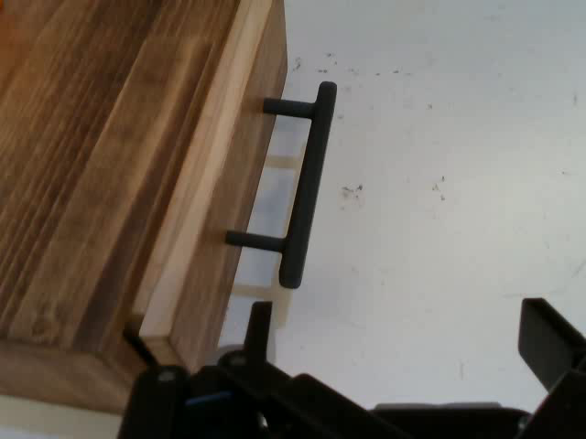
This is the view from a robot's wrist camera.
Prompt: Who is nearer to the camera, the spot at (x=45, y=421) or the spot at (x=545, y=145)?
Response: spot at (x=45, y=421)

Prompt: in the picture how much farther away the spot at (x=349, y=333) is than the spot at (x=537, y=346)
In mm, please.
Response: 246

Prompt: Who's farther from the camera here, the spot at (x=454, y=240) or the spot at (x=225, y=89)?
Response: spot at (x=454, y=240)

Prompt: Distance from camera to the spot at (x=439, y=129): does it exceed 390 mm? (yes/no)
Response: yes

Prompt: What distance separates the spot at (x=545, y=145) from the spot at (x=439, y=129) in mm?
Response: 91

